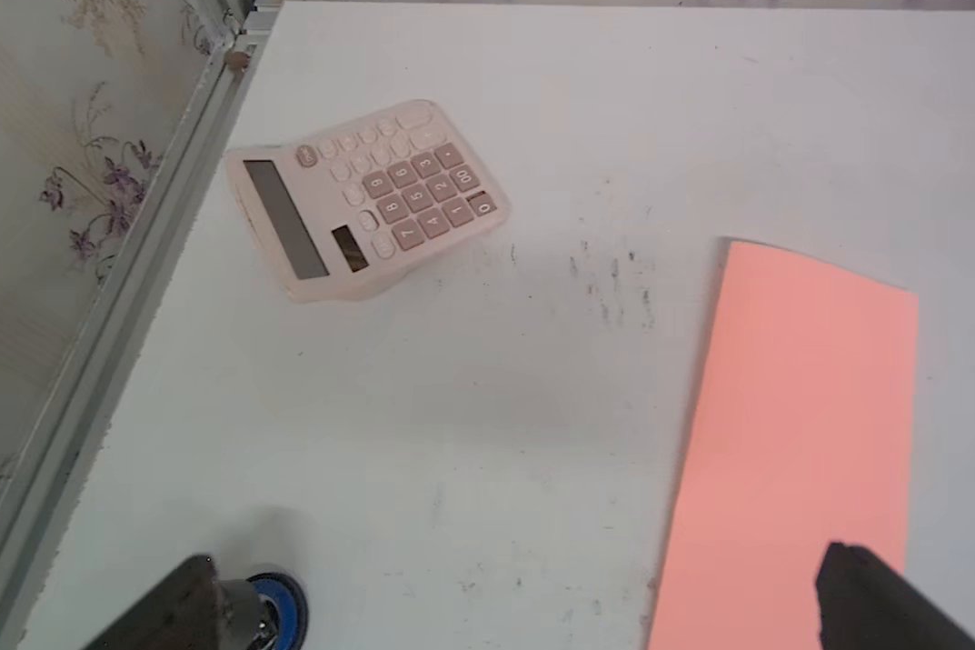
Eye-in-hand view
Find the left/right offset of the salmon-pink rectangular paper sheet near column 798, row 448 relative to the tips of the gripper. In centimeters, please. Reply in plain English.
My estimate is 14.4 centimeters to the right.
Along the approach axis, how far is the salmon-pink rectangular paper sheet ahead of the jaws (centimeters)? Reply in plain English.
Something like 18.1 centimeters.
